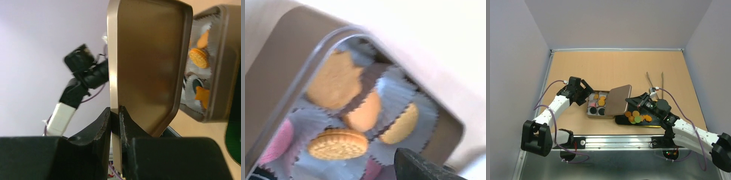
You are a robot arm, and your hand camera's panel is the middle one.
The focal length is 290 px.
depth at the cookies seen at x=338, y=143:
217 mm.
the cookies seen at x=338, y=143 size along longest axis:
48 mm.
